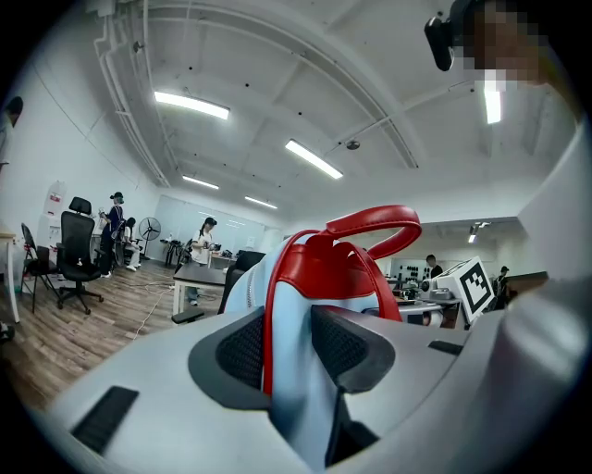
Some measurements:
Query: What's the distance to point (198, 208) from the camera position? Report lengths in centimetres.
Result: 481.0 cm
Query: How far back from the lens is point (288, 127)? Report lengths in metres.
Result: 2.549 m
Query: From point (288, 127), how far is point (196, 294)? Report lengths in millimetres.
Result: 3860 mm
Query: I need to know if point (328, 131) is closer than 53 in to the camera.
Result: no
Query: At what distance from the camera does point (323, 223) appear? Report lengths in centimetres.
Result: 475.2 cm
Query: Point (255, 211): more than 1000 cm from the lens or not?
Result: no
